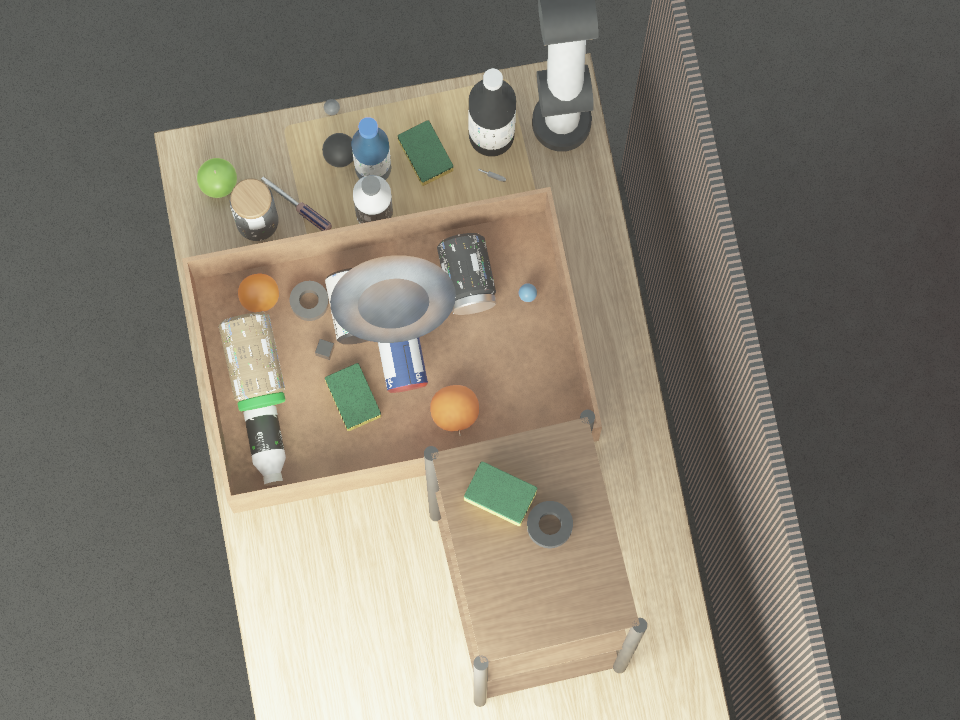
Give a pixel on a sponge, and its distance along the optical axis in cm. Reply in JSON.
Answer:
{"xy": [425, 153], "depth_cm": 459.2}

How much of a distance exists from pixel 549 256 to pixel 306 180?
421mm

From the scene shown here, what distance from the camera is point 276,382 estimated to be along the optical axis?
4.41 metres

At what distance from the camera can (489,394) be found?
4532mm

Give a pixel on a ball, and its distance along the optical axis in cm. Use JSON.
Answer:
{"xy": [338, 150], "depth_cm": 456.3}

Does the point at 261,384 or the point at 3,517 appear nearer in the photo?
the point at 261,384

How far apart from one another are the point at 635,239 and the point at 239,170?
41.59 inches

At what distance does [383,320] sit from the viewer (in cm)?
441.2

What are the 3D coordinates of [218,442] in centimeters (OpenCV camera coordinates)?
(-41.1, 13.0, 439.5)

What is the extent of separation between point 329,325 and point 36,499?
999 millimetres

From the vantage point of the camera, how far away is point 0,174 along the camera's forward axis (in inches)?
213.69

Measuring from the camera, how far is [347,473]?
4385mm

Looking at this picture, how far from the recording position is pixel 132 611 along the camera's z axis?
5.25 meters

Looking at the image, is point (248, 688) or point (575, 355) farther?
point (248, 688)

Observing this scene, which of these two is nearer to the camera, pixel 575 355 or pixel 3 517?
pixel 575 355

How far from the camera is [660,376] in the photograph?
210.47 inches

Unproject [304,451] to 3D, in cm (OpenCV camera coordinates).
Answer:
(-28.3, 14.8, 451.1)

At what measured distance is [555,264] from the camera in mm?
4578

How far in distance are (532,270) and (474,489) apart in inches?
29.21
